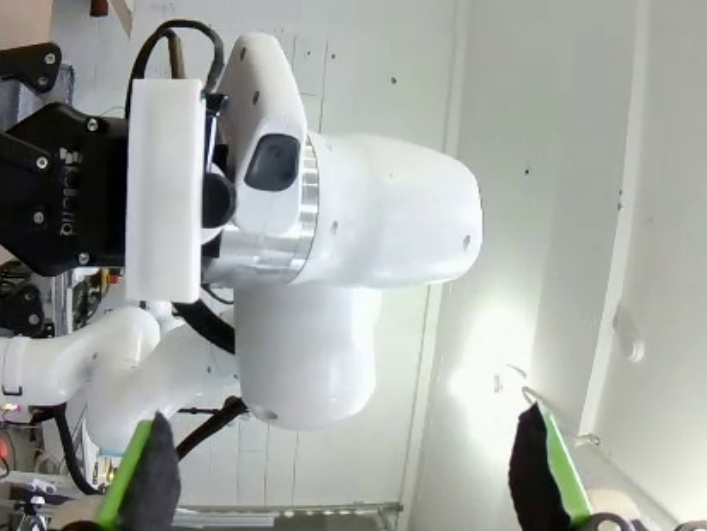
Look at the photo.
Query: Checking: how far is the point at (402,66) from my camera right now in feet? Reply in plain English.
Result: Roughly 12.8 feet from the viewpoint.
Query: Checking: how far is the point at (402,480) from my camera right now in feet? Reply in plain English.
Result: 14.6 feet, roughly.
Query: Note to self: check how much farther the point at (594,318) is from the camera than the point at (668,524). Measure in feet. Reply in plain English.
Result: Approximately 1.8 feet.
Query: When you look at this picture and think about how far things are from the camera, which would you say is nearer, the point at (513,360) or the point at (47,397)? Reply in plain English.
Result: The point at (47,397), by the look of it.
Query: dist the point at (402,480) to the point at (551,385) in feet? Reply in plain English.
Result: Best guess: 6.9 feet.
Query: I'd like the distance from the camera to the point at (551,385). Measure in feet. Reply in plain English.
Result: Looks like 8.9 feet.
